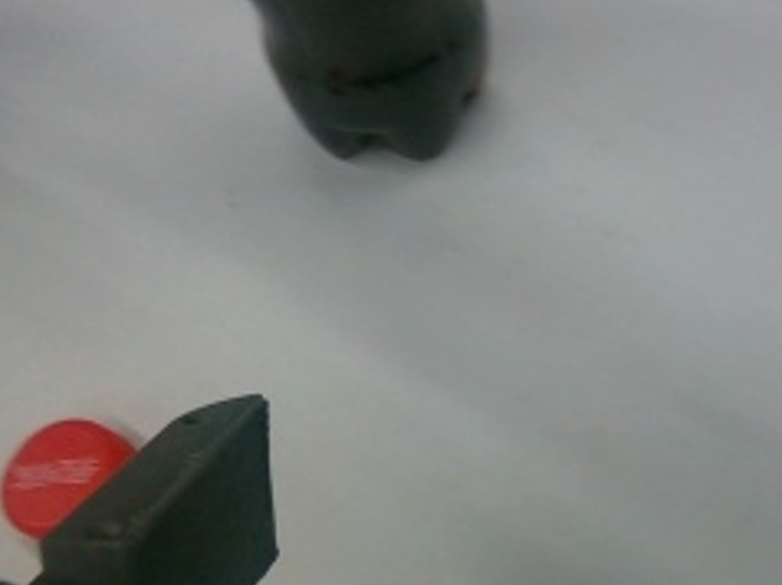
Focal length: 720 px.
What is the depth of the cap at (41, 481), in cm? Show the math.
Physical size ≈ 2.9 cm
Opposite edges: (6, 514), (104, 426)
Size in pixels = √((104 − 6)² + (514 − 426)²) = 132 px
Depth = focal length × physical size ÷ size in pixels = 720 × 2.9 ÷ 132 = 15.8 cm
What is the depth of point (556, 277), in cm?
18.9
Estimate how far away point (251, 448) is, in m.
0.09
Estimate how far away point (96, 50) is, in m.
0.25
